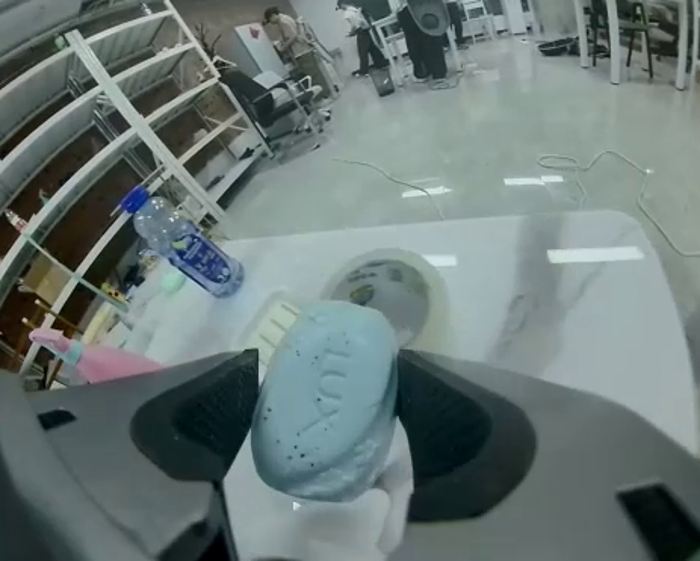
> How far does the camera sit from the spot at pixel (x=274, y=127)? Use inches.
approx. 102.8 in
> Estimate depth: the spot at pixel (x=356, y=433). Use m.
approx. 0.079 m
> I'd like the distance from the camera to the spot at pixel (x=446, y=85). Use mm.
approx. 1583 mm
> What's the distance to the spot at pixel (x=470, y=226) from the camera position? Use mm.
approx. 234 mm
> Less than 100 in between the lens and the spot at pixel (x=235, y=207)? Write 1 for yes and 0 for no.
1
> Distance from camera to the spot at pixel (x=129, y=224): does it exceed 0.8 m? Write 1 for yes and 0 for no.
1
